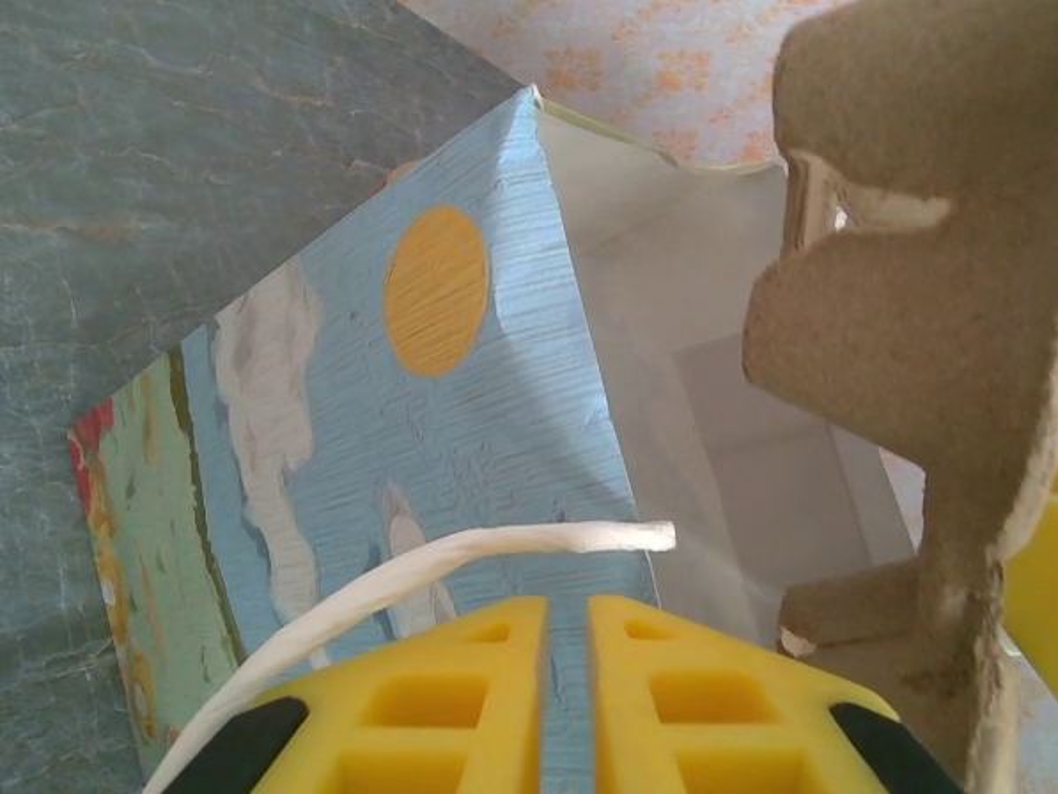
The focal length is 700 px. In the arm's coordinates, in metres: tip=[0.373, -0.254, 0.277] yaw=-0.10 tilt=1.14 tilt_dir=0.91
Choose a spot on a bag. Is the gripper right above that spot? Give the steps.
Bag: at (443, 440)
Spot straight below the gripper: (39, 665)
Offset right in the picture ≈ 0.002 m
Offset up in the picture ≈ 0.035 m
Picture right, in the arm's axes = (cos(yaw), sin(yaw)) = (cos(-0.10), sin(-0.10)) = (0.995, -0.100)
Picture up, in the arm's axes = (-sin(yaw), cos(yaw)) = (0.100, 0.995)
Move = offset right * picture right + offset up * picture up = 0.002 * (0.995, -0.100) + 0.035 * (0.100, 0.995) = (0.005, 0.035) m
Target = tip + move = (0.373, -0.254) + (0.005, 0.035) = (0.378, -0.219) m
Distance to move = sqrt(0.005^2 + 0.035^2) = 0.035 m
Lined up (within 0.02 m)? 0.035 >= 0.02, so no
